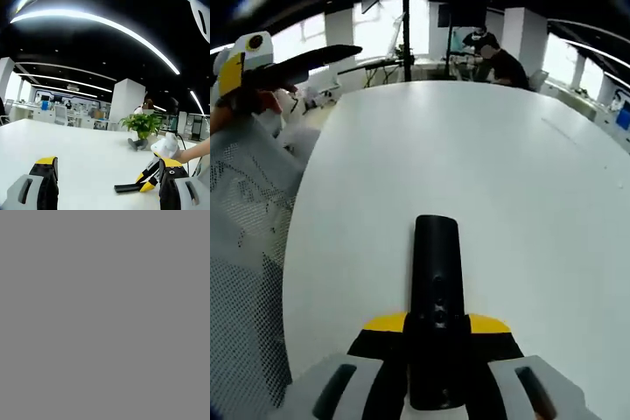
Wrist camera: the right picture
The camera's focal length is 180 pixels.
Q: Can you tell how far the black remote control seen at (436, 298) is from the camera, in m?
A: 0.106
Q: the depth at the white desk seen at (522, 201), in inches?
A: 7.2
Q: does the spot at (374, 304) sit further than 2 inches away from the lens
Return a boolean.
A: True
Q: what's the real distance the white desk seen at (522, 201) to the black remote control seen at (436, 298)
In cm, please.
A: 14.6
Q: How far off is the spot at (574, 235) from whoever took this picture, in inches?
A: 5.9
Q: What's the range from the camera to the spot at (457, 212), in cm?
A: 17.7
